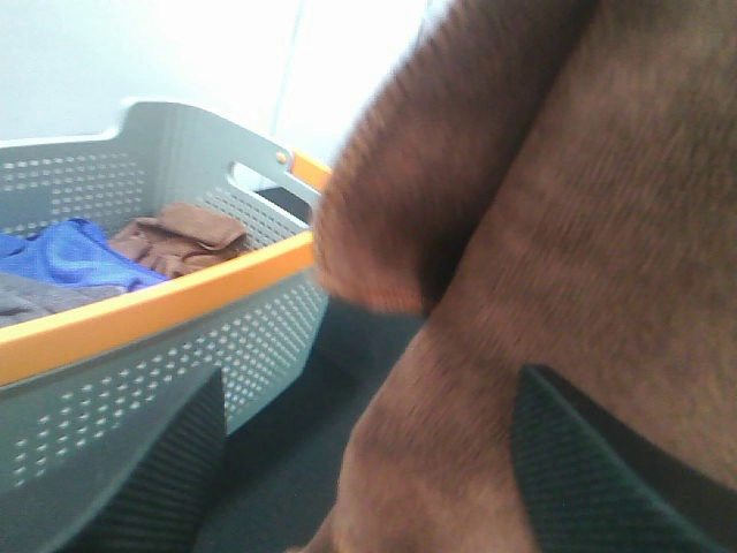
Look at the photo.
Input: distance camera the blue cloth located at (69,257)
Reply in plain English.
Output: Estimated at 51.7 cm.
Input: Identify the one closer to the camera: the point at (264,256) or the bunched brown cloth located at (185,230). Reply in plain English.
Output: The point at (264,256) is in front.
Input: what's the real distance the blue cloth located at (69,257) to the bunched brown cloth located at (185,230)
Reply in plain English.
Output: My estimate is 12.2 cm.
